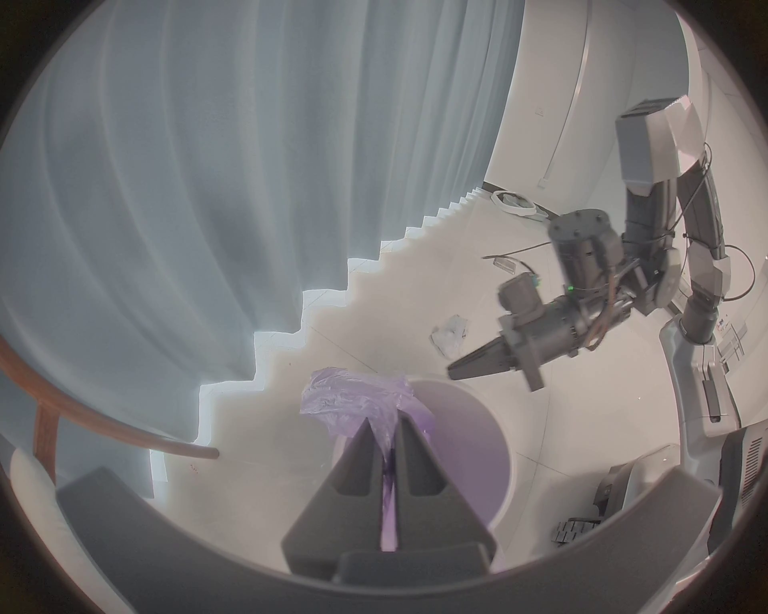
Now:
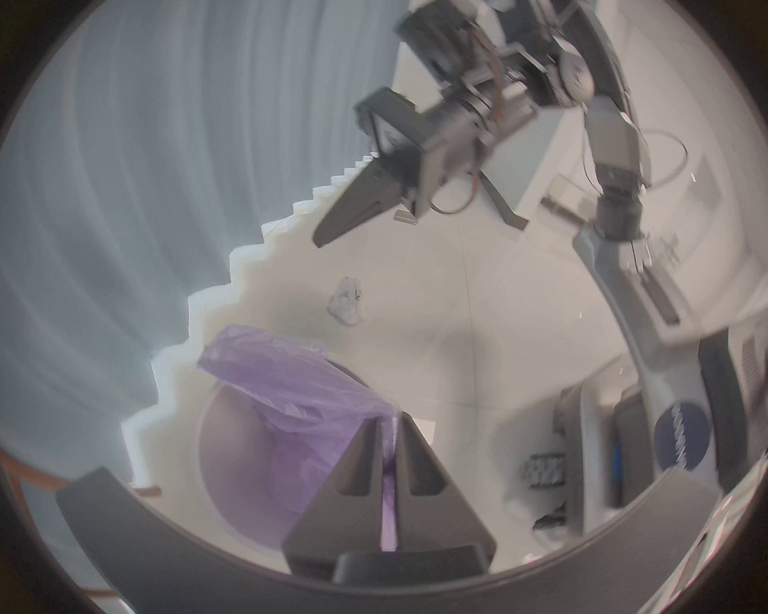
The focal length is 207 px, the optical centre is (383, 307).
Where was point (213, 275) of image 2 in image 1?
[334, 279]
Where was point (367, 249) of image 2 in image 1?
[468, 289]
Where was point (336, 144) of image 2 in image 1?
[450, 179]
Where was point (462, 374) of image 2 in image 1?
[533, 430]
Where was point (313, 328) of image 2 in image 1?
[414, 353]
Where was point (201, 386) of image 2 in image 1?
[299, 375]
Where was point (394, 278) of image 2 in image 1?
[490, 324]
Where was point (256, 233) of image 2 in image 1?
[375, 248]
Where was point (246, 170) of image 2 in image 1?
[384, 192]
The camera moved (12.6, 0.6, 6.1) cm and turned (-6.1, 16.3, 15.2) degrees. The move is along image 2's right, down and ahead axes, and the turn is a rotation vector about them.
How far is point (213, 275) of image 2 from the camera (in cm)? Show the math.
In image 1: (334, 279)
Lens distortion: too large to triangulate
Depth by eye ≈ 45.5 cm
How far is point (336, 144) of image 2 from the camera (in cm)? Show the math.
In image 1: (450, 179)
Lens distortion: too large to triangulate
Depth by eye ≈ 89.3 cm
